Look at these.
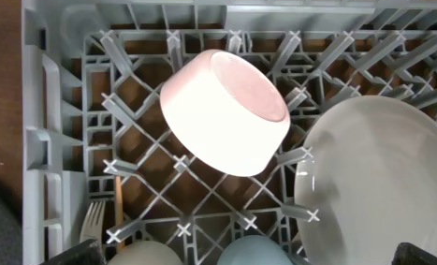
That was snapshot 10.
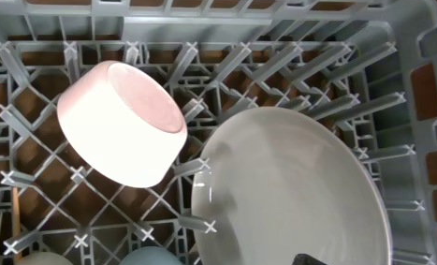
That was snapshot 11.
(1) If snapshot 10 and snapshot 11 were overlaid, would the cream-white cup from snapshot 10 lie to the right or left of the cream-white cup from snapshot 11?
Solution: right
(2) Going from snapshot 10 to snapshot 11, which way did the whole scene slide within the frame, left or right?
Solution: left
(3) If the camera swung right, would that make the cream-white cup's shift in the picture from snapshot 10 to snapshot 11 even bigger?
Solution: yes
